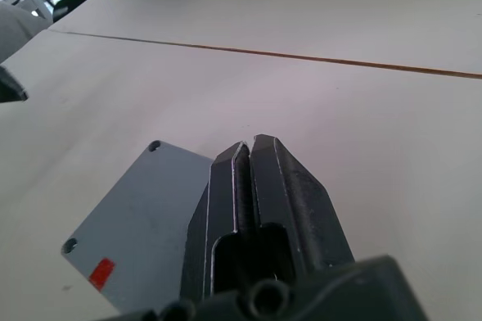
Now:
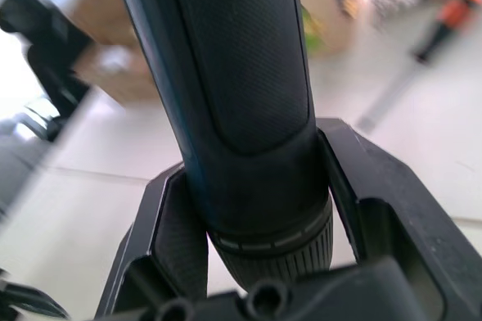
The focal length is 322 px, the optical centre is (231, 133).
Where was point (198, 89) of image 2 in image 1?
moved
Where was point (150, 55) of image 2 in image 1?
moved
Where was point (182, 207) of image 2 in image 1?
on the gripper
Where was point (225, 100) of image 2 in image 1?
moved
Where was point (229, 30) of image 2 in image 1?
moved
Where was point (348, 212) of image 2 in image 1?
on the gripper
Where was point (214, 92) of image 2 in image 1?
moved
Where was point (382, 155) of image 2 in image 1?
on the gripper
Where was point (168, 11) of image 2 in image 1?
moved
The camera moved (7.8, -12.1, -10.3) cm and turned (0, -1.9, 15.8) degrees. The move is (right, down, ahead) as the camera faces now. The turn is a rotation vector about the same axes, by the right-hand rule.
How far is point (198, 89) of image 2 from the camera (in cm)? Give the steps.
Match in image 1: it moved, so can't triangulate
Depth by eye ≈ 6.2 cm
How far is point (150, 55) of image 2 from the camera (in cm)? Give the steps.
Match in image 1: it moved, so can't triangulate
Depth by eye ≈ 6.4 cm
